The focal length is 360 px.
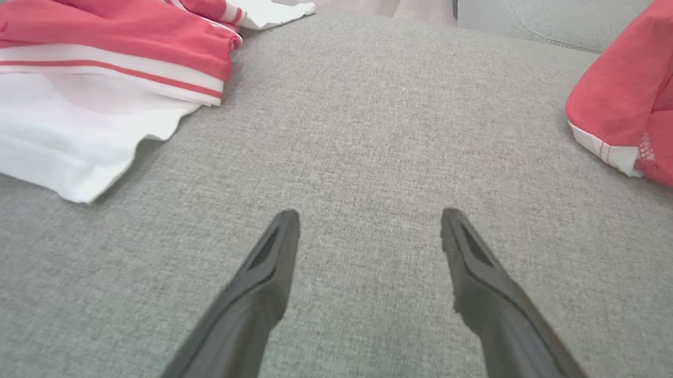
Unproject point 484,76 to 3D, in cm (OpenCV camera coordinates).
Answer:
(10.8, -8.3, 25.4)

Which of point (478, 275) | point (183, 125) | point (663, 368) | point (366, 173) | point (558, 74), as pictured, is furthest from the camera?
point (558, 74)

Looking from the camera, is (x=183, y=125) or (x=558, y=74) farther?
(x=558, y=74)

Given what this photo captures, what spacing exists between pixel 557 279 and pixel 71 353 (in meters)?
0.178

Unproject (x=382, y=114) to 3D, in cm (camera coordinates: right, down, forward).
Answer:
(2.8, -4.4, 21.2)

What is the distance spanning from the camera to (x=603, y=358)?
0.382ft

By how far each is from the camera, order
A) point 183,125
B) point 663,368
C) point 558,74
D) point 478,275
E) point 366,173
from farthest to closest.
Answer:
point 558,74 → point 183,125 → point 366,173 → point 663,368 → point 478,275

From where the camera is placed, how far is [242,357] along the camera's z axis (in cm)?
7.0

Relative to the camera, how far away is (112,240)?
14.9cm

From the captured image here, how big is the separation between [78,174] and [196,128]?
0.058m

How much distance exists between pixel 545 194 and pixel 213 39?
193 mm

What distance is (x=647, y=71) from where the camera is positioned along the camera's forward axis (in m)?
0.164

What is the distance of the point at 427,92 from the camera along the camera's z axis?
9.15 inches

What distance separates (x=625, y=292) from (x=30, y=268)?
0.233 meters

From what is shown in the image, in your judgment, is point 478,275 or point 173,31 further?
point 173,31

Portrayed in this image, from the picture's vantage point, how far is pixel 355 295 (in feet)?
0.439

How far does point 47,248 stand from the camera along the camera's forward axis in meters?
0.147

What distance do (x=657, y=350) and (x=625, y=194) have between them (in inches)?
3.23

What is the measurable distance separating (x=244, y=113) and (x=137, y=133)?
0.055 m

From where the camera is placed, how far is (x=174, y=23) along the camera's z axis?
204 millimetres

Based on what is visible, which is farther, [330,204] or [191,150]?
[191,150]

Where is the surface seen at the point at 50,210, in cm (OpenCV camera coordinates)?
(-12.1, 0.9, 15.8)

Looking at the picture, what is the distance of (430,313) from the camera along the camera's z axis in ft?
0.421
